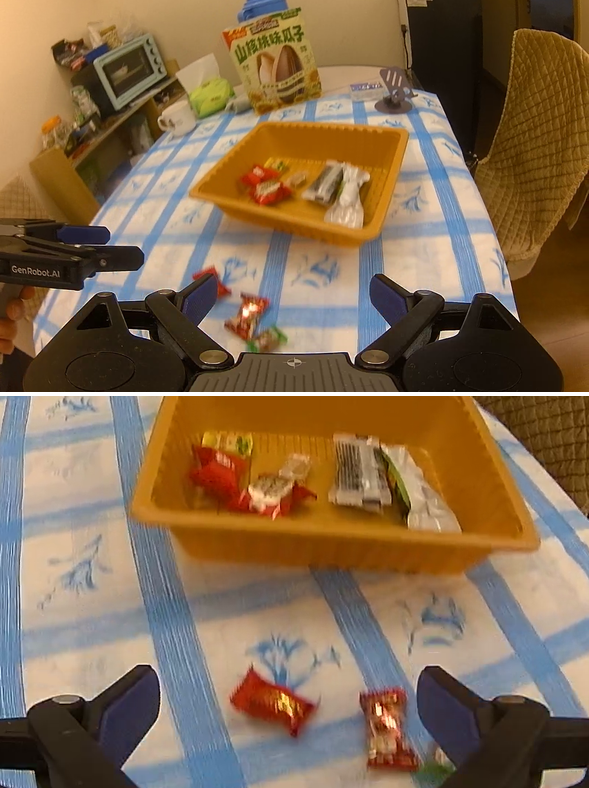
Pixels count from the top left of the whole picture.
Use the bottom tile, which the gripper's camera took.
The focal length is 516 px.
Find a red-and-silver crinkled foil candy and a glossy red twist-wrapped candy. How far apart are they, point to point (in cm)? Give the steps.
Red-and-silver crinkled foil candy: pixel (389, 730), depth: about 28.1 cm
Glossy red twist-wrapped candy: pixel (273, 700), depth: about 28.3 cm
Offset across the image: about 7.0 cm
Depth offset = 28.3 - 28.1 = 0.2 cm
Total distance = sqrt(offset across the image^2 + depth offset^2) = sqrt(7.0^2 + 0.2^2) = 7.0 cm
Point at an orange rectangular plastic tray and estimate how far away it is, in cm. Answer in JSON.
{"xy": [503, 489], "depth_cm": 36.8}
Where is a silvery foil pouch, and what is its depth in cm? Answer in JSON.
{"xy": [423, 499], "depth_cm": 40.4}
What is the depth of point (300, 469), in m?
0.429
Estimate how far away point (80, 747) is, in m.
0.077
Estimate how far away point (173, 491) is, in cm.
35.9
